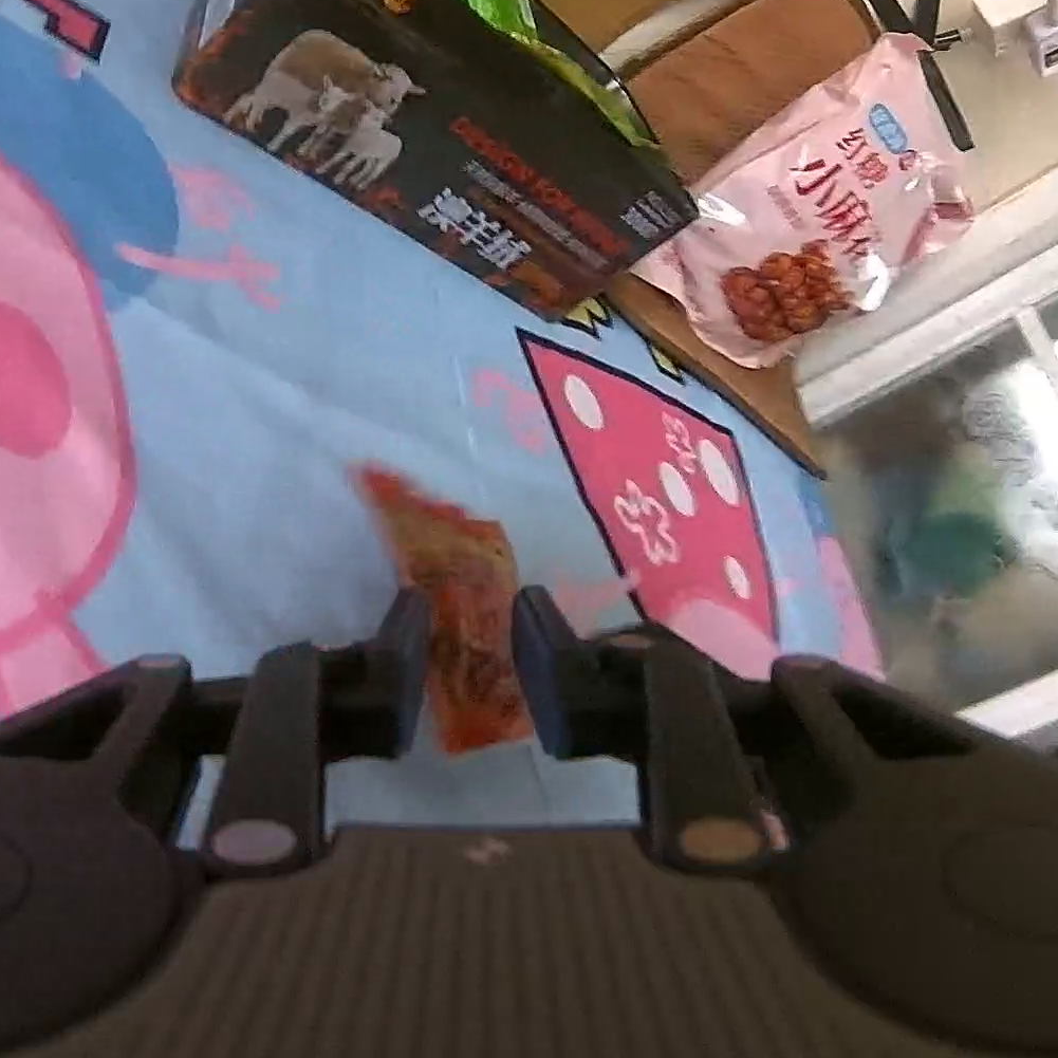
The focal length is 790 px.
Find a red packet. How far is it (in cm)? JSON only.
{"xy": [451, 553], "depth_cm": 22.2}
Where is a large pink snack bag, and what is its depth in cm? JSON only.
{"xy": [845, 190], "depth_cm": 42.1}
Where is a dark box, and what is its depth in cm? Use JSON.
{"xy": [321, 47], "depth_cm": 22.0}
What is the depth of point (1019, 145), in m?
0.548
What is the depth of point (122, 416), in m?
0.159
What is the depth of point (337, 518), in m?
0.195
